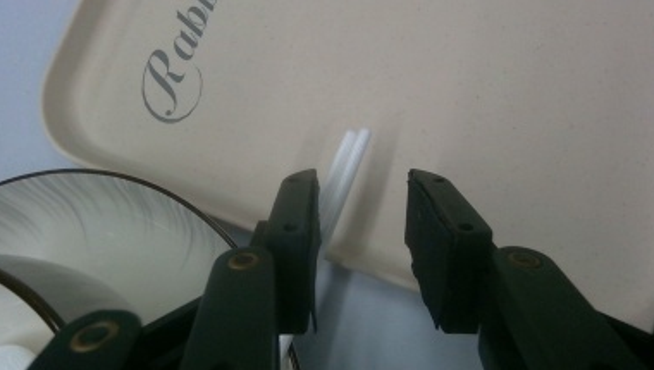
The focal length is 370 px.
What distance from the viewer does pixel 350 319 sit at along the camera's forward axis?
0.139 meters

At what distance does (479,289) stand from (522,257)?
0.036 feet

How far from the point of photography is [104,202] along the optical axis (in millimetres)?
140

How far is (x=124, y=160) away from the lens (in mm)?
159

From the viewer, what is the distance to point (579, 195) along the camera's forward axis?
135mm

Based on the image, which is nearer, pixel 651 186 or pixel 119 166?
pixel 651 186

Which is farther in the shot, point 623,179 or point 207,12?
point 207,12

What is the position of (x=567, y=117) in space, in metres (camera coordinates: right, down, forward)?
(0.091, -0.025, 0.140)

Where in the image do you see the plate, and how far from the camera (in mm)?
(92, 221), 146 mm

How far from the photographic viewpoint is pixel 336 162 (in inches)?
5.74

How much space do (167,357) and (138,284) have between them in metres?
0.095

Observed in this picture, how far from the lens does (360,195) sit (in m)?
0.145

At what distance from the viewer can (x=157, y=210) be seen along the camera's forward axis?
0.135 metres

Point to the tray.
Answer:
(520, 100)

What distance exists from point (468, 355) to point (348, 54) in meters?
0.124

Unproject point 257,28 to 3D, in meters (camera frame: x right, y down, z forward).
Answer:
(-0.031, -0.069, 0.162)

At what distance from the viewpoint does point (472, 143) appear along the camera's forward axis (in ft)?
0.468

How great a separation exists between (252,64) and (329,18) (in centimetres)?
3.9

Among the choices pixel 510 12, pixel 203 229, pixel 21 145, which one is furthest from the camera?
pixel 21 145
